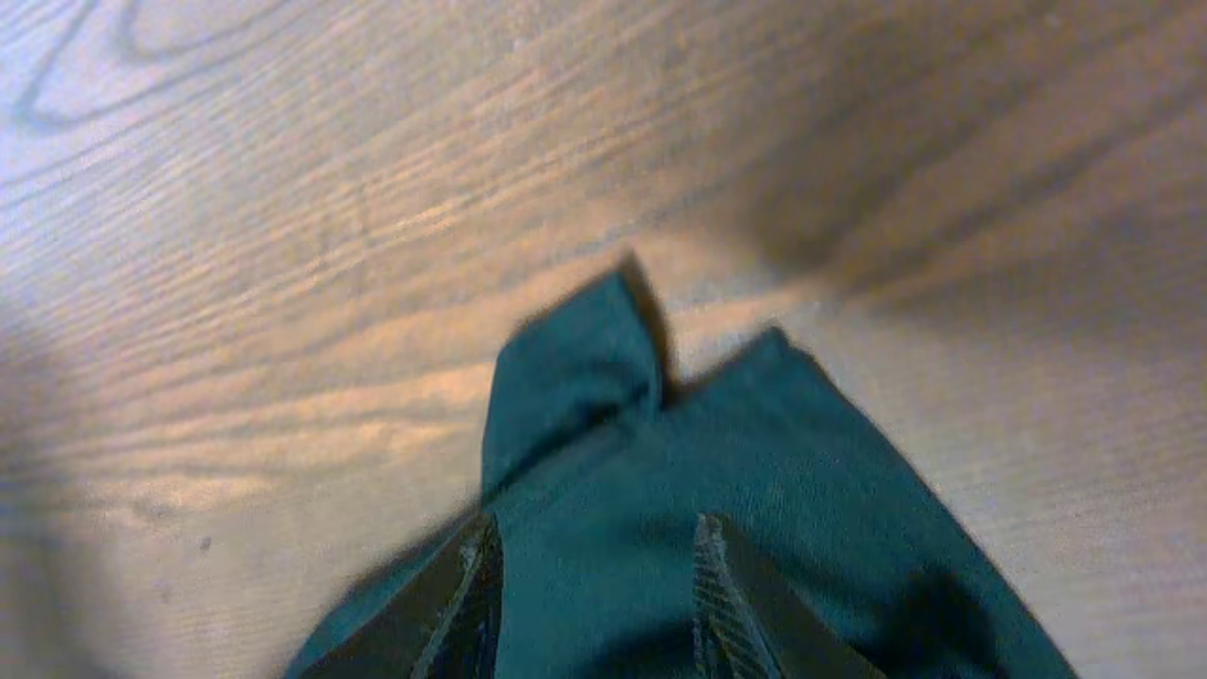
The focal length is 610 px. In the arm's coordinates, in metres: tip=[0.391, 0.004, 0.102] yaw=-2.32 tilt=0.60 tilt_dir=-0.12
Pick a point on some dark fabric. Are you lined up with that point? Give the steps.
Dark fabric: at (610, 463)
Where the gripper would land, going straight down: (725, 461)
Gap right in the image ≈ -0.040 m
Gap up in the image ≈ -0.003 m
Image right, in the arm's axes = (cos(yaw), sin(yaw)) = (cos(-2.32), sin(-2.32)) = (-0.681, -0.732)
Image up, in the arm's axes = (-sin(yaw), cos(yaw)) = (0.732, -0.681)
Move = gap right × image right + gap up × image up = -0.040 × (-0.681, -0.732) + (-0.003) × (0.732, -0.681) = (0.025, 0.031) m
New position = tip + move = (0.391, 0.004) + (0.025, 0.031) = (0.416, 0.035) m
Distance to move = √(0.025² + 0.031²) = 0.040 m
Lined up (within 0.02 m)? 0.040 ≥ 0.02, so no
